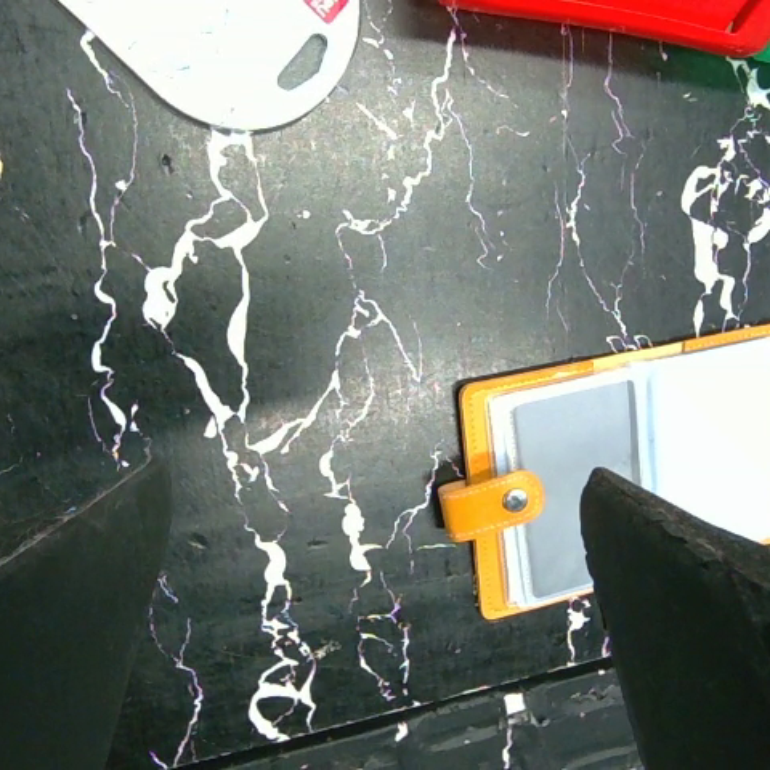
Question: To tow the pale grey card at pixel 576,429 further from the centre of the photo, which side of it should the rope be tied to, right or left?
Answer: right

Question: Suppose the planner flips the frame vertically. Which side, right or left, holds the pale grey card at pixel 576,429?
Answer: right

